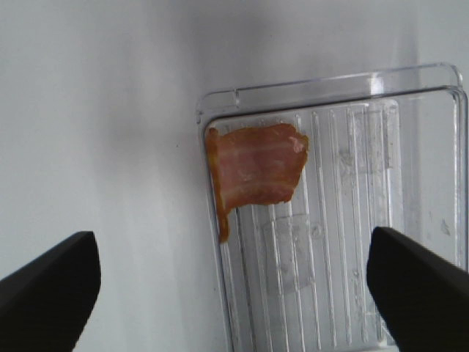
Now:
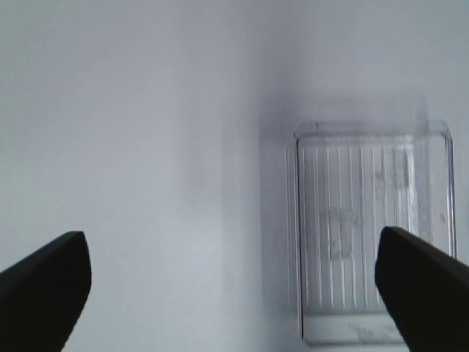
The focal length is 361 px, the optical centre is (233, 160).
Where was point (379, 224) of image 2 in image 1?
[348, 230]
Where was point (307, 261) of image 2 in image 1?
[247, 298]
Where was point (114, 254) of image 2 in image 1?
out of view
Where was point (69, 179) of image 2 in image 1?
out of view
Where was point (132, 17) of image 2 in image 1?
out of view
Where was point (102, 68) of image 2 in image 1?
out of view
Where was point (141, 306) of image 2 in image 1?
out of view
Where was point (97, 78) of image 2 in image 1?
out of view
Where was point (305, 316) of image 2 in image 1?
out of view
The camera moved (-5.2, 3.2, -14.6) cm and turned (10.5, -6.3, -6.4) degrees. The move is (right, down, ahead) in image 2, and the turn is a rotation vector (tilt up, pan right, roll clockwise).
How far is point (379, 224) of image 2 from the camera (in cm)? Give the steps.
In image 1: (348, 230)
Lens distortion: small
With the camera's turn undone = (348, 230) rotated by (-10.5, 6.3, 6.4) degrees = (389, 323)
Parallax in y = 323 - 224 = 99 px
Pixels from centre = 323 - 160 = 163 px
Depth = (focal length · move down - pixels from centre · move ahead) / parallax = (361 · 3.2 - 163 · (-14.6)) / 99 = (1155.2 - (-2379.8)) / 99 = 3535 / 99 = 35.7 cm
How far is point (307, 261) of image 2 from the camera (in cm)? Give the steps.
In image 1: (247, 298)
Lens distortion: small
With the camera's turn undone = (247, 298) rotated by (-10.5, 6.3, 6.4) degrees = (269, 385)
Parallax in y = 385 - 261 = 124 px
Pixels from centre = 385 - 160 = 225 px
Depth = (focal length · move down - pixels from centre · move ahead) / parallax = (361 · 3.2 - 225 · (-14.6)) / 124 = (1155.2 - (-3285)) / 124 = 4440.2 / 124 = 35.8 cm
